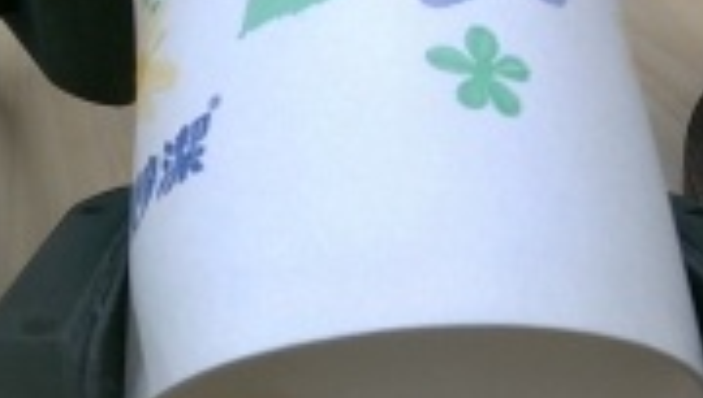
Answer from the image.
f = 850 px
- Using depth, how far is point (556, 126) from point (626, 208)?
- A straight line from point (556, 126) to point (626, 208) would be 0.3 in long.
- Using depth, how far is point (236, 5) from point (630, 232)?
- From point (236, 5) to point (630, 232) it is 1.4 in.
- Give me the direct distance from point (17, 341) to point (197, 232).
- From point (17, 341) to point (197, 232) it is 0.6 in.
- Find the depth of point (197, 232).
- From the lens, point (197, 232) is about 2.4 in away.
- So how far away from us is point (236, 5) in this picture?
- The z-distance from the camera to point (236, 5) is 2.7 in.
